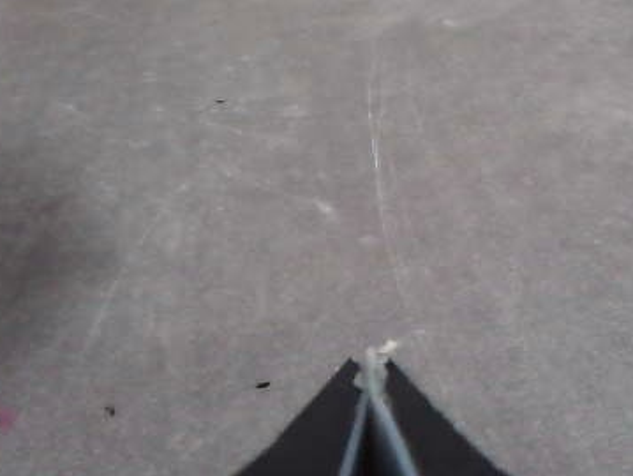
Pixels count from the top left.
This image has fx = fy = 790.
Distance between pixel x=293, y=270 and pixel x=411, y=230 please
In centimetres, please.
around 6.4 centimetres
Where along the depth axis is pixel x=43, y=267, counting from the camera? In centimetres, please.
around 35.4 centimetres
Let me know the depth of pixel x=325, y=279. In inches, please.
around 13.7 inches
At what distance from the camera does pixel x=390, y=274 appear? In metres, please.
around 0.350 metres
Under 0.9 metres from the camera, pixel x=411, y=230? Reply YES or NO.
YES
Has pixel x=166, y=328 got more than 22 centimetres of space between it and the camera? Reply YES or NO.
YES
